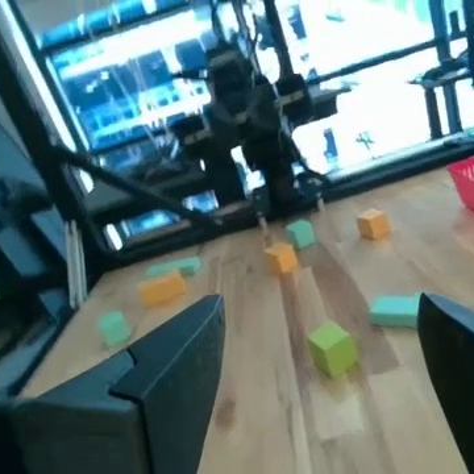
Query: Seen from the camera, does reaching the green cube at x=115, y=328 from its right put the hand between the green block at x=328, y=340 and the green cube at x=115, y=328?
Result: Yes
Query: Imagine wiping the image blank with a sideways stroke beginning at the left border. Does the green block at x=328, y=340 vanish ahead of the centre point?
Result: No
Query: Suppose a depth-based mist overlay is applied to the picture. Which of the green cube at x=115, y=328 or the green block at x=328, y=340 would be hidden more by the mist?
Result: The green cube
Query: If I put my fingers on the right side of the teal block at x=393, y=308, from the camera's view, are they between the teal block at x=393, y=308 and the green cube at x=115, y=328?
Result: No
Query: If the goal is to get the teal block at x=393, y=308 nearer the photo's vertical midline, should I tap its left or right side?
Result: Right
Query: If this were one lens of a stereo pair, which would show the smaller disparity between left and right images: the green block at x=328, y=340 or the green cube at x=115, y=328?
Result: The green cube
